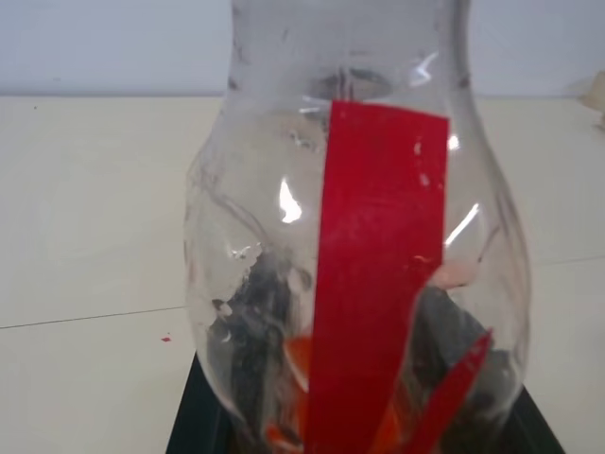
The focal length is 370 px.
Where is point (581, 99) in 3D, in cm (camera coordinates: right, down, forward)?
(43.6, -20.1, 57.1)

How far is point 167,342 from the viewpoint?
179 millimetres

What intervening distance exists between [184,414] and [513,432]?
2.22 inches

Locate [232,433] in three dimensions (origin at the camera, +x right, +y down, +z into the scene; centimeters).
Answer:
(-1.1, 3.4, 6.0)

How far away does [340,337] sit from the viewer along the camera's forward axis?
67 mm

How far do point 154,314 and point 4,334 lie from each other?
0.07 m

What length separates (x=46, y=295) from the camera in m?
0.20

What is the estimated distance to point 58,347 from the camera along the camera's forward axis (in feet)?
0.57

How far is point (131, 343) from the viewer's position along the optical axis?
0.582 feet

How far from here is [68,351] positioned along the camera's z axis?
17.2cm

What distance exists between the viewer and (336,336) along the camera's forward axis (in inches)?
2.63

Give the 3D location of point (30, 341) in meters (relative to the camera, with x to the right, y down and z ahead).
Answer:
(-0.130, 0.054, 0.175)

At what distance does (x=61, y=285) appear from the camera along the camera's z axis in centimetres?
20.7

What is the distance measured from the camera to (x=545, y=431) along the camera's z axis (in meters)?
0.07
